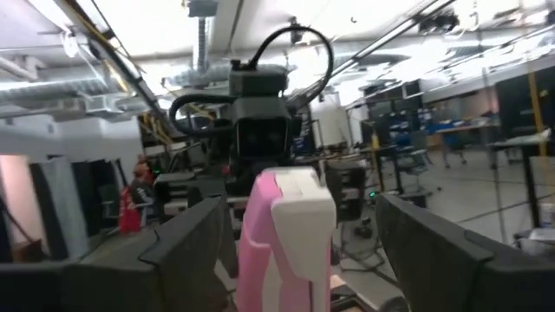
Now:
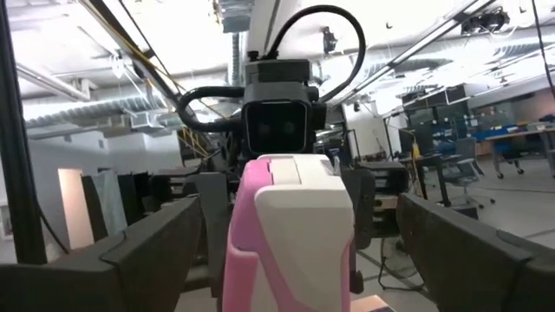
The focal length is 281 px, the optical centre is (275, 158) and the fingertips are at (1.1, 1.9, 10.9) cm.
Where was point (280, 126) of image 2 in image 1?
[265, 136]
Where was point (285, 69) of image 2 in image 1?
[266, 83]
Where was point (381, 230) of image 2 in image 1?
[345, 217]
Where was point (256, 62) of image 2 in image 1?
[239, 73]
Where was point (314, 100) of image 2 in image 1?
[293, 113]
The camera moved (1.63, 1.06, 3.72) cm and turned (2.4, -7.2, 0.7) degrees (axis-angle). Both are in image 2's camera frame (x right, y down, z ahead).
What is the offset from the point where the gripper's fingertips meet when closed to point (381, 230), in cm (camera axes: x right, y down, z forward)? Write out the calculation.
In image 1: (345, 217)
Lens distortion: small
Without the rotation = (345, 217) rotated by (-2.4, 7.2, -0.7) degrees = (386, 231)
Disparity in x = 386 - 381 = 5 px, too small to triangulate
Depth ≈ 21.1 cm
Right of the camera ≈ 8.1 cm
Down from the camera ≈ 5.5 cm
From the fingertips = (right, down, depth) - fingertips = (8.1, 5.5, 21.1) - (1.1, 1.9, 10.9) = (7.0, 3.6, 10.2) cm
If I closed now, would that point be between the fingertips? no
